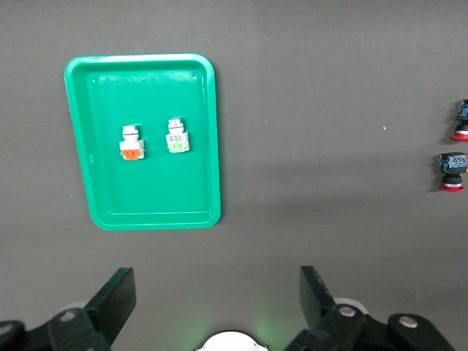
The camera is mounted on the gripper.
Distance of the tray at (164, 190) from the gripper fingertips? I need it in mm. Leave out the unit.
442
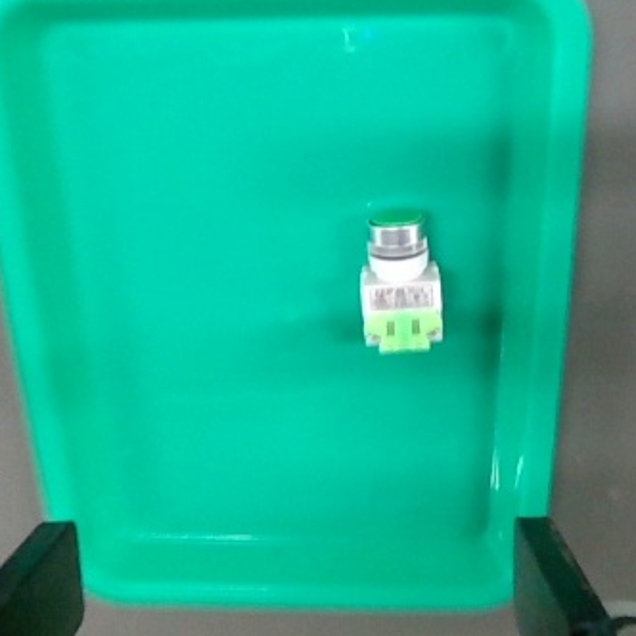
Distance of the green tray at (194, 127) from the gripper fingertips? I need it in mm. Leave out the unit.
234
